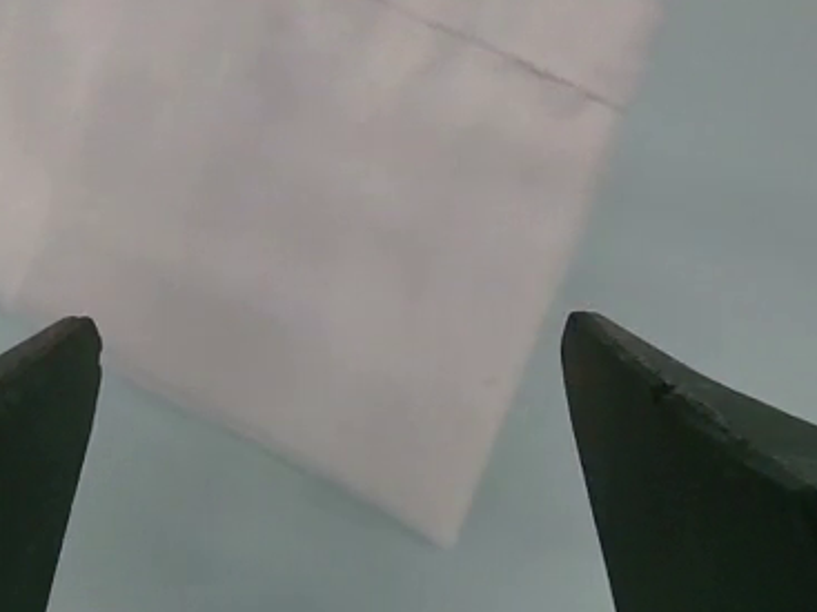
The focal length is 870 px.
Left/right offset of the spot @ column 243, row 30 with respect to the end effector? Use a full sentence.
To be in line with the spot @ column 243, row 30, the fingertips should slide 1.0 in to the left.

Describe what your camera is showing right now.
Two dark gripper fingers frame a pale pinkish-white sheet of material, with a crease or seam near the top and a corner pointing down, on a plain blue-grey surface.

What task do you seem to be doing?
You seem to be handling a pale piece of cloth or paper, perhaps to pick it up or fold it.

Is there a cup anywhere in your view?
No, there's no cup.

